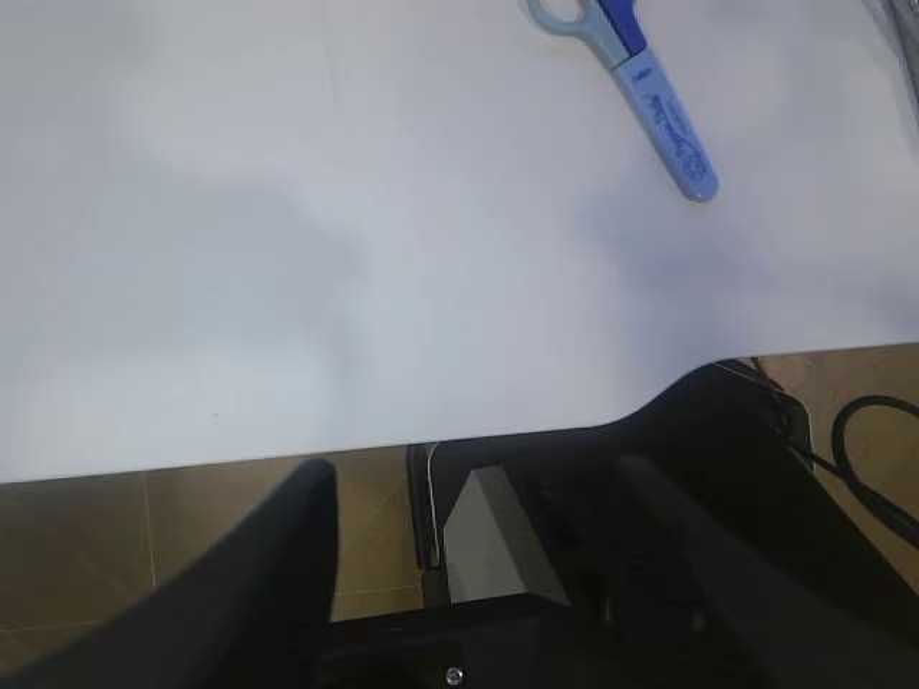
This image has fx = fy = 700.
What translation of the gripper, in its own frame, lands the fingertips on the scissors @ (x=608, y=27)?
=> Right 5.8 centimeters, up 8.1 centimeters, forward 22.0 centimeters.
